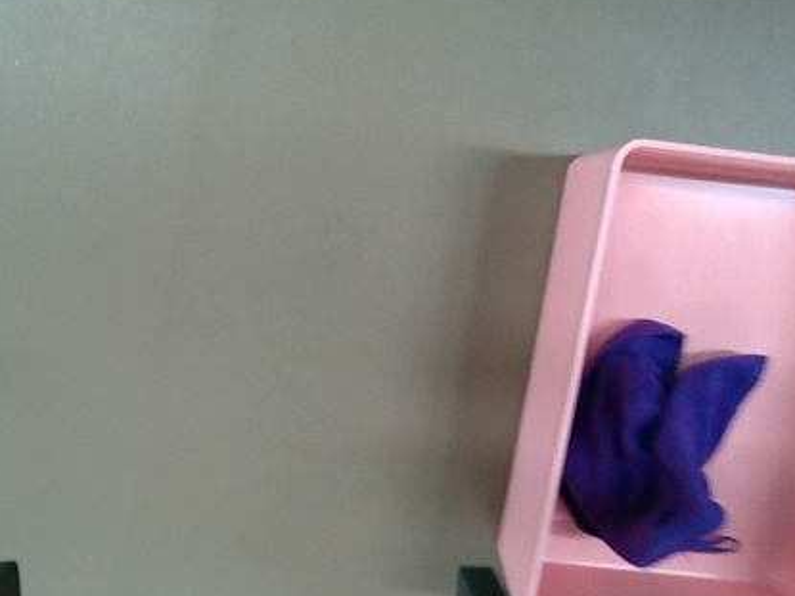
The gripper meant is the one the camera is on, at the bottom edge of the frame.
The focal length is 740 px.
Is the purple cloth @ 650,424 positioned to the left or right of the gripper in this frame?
Right
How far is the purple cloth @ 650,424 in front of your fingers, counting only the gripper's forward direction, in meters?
0.324 m
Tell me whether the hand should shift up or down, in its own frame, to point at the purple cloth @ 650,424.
Down
